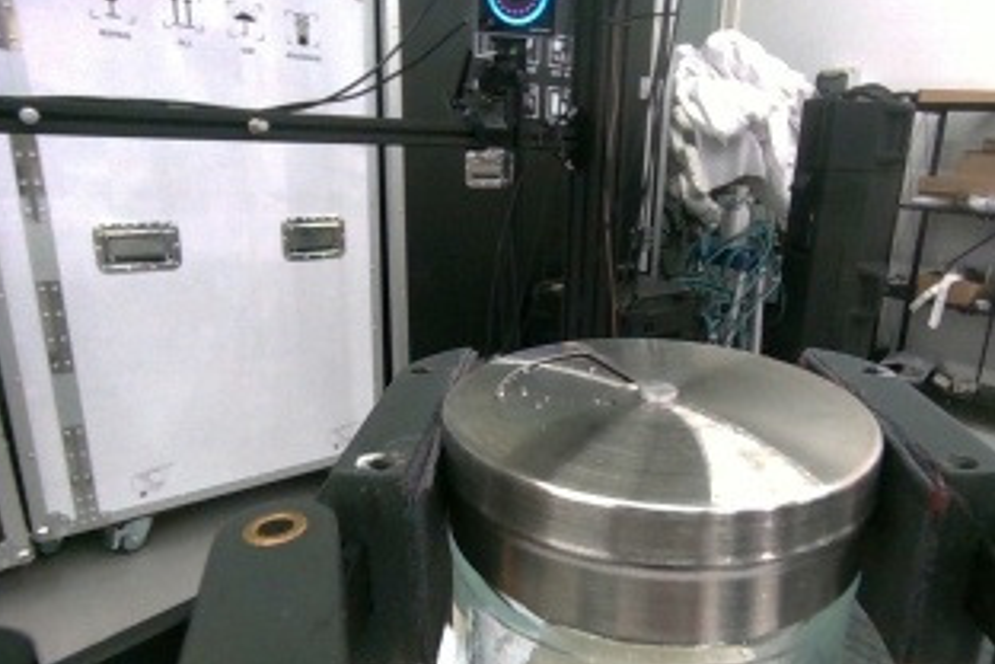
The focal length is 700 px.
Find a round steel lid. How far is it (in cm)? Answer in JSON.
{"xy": [661, 464], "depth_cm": 7.1}
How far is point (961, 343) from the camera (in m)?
2.901
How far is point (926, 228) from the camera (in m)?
2.961
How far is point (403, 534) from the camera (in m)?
0.070
